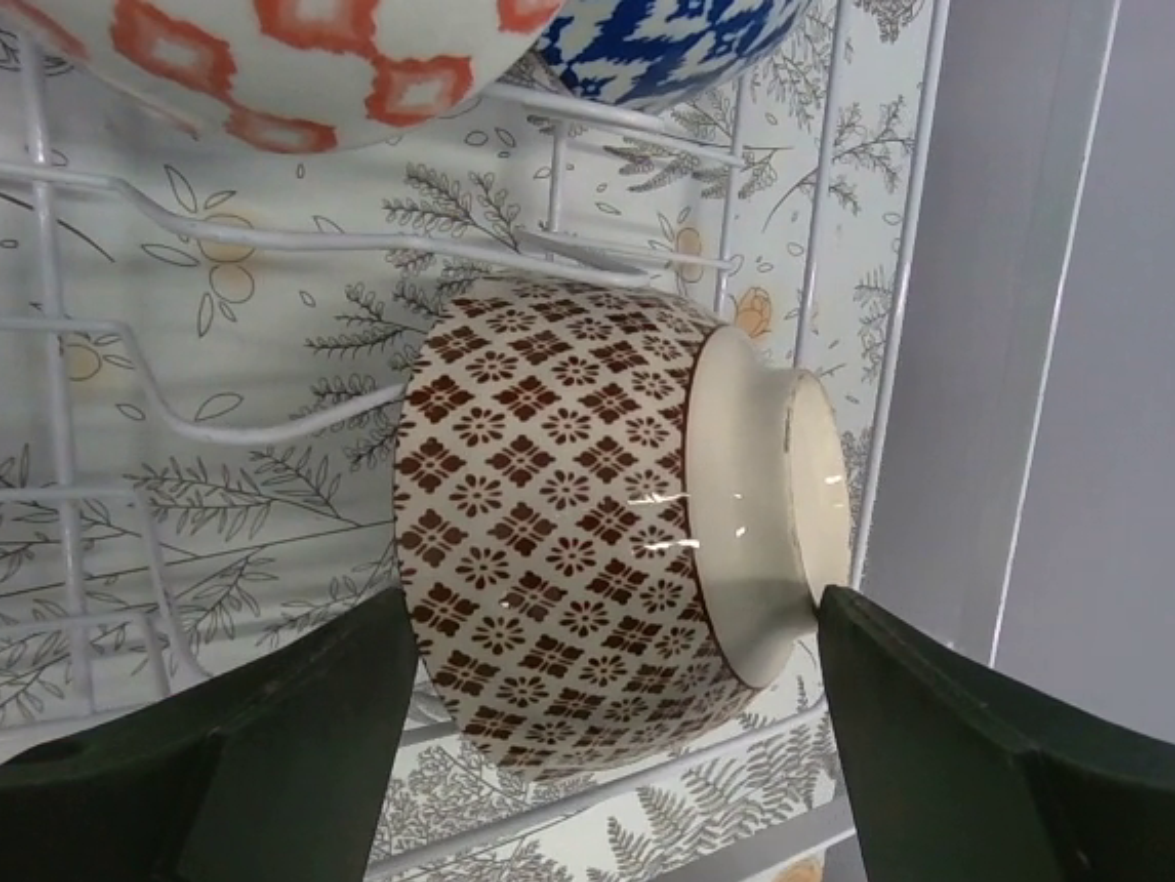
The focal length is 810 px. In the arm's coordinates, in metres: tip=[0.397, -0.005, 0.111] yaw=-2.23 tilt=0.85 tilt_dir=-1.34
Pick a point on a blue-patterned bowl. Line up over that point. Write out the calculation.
Blue-patterned bowl: at (620, 52)
Spot straight below the gripper: (616, 604)
Error right in the image ≈ 0.015 m
Error up in the image ≈ 0.099 m
Image right, in the arm's axes = (cos(yaw), sin(yaw)) = (cos(-2.23), sin(-2.23)) = (-0.612, -0.790)
Image up, in the arm's axes = (-sin(yaw), cos(yaw)) = (0.790, -0.612)
Move = error right × image right + error up × image up = 0.015 × (-0.612, -0.790) + 0.099 × (0.790, -0.612) = (0.069, -0.072) m
Target = tip + move = (0.397, -0.005) + (0.069, -0.072) = (0.466, -0.077) m
Distance to move = √(0.069² + (-0.072)²) = 0.100 m
Lined up before the move (within 0.02 m)? 0.100 ≥ 0.02, so no
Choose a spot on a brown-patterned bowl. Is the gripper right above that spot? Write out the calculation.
Brown-patterned bowl: at (626, 511)
Spot straight below the gripper: (616, 604)
Error right in the image ≈ -0.004 m
Error up in the image ≈ 0.020 m
Image right, in the arm's axes = (cos(yaw), sin(yaw)) = (cos(-2.23), sin(-2.23)) = (-0.612, -0.790)
Image up, in the arm's axes = (-sin(yaw), cos(yaw)) = (0.790, -0.612)
Move = error right × image right + error up × image up = -0.004 × (-0.612, -0.790) + 0.020 × (0.790, -0.612) = (0.018, -0.009) m
Target = tip + move = (0.397, -0.005) + (0.018, -0.009) = (0.415, -0.014) m
Distance to move = √(0.018² + (-0.009)²) = 0.02012 m
Lined up (within 0.02 m)? 0.02012 ≥ 0.02, so no
